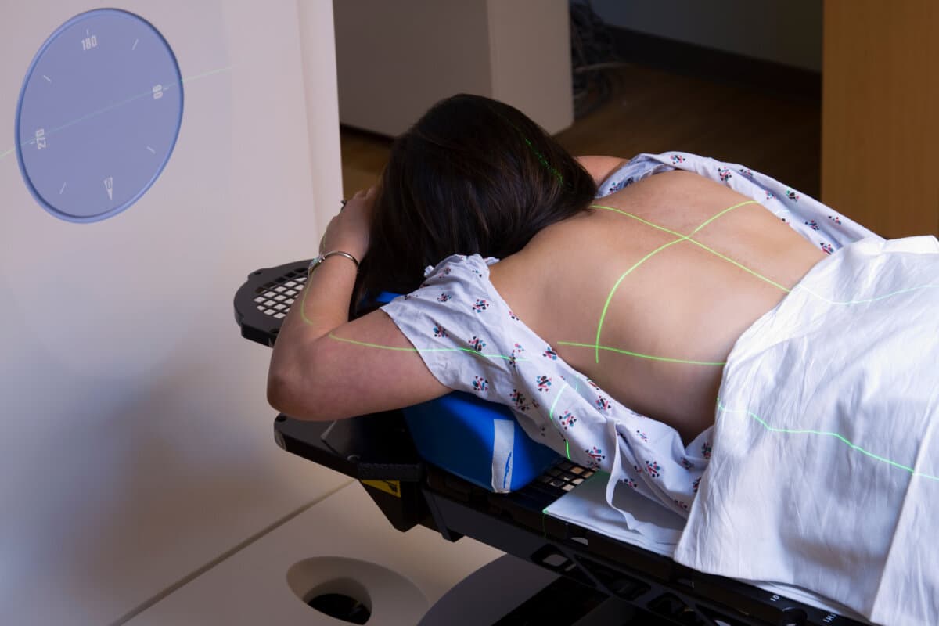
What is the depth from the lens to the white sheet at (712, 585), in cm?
265.4
